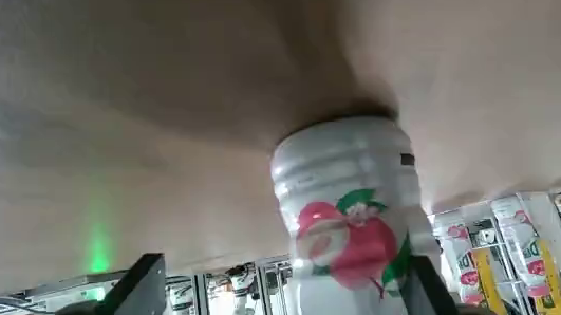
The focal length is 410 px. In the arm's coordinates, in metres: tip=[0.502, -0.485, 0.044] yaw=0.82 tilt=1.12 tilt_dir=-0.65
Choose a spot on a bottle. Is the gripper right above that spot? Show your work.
Bottle: pixel (351, 238)
Where the gripper would land: (265, 136)
Offset right in the picture ≈ 0.024 m
Offset up in the picture ≈ 0.006 m, after correcting for the viewing angle (in raw pixels, the point is below the landing spot)
Picture right, in the arm's axes = (cos(yaw), sin(yaw)) = (cos(0.82), sin(0.82)) = (0.682, 0.731)
Picture up, in the arm's axes = (-sin(yaw), cos(yaw)) = (-0.731, 0.682)
Move = offset right * picture right + offset up * picture up = 0.024 * (0.682, 0.731) + 0.006 * (-0.731, 0.682) = (0.012, 0.022) m
Goal = tip + move = (0.502, -0.485) + (0.012, 0.022) = (0.514, -0.463) m
Length of the move = sqrt(0.012^2 + 0.022^2) = 0.025 m
Lined up (within 0.02 m)? 0.025 >= 0.02, so no
